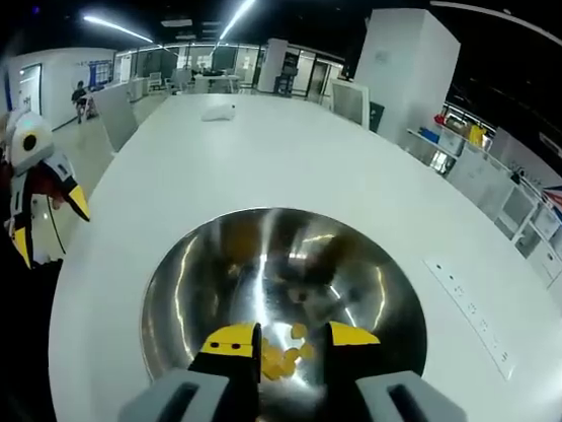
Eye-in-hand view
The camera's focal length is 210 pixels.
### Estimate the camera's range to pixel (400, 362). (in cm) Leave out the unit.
10.3

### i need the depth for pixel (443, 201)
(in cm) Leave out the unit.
53.3

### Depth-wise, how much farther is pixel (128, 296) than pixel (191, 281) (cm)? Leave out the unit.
3.1

